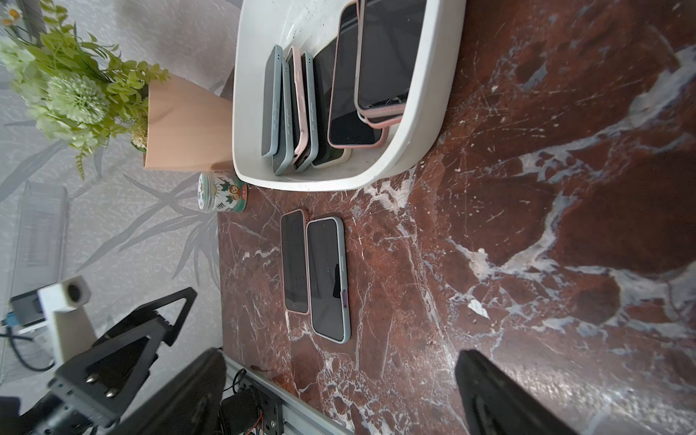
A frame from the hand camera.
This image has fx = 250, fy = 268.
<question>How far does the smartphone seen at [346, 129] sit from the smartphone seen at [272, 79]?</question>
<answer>Roughly 0.195 m</answer>
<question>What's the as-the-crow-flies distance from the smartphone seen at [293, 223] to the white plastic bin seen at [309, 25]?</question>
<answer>Roughly 0.287 m</answer>
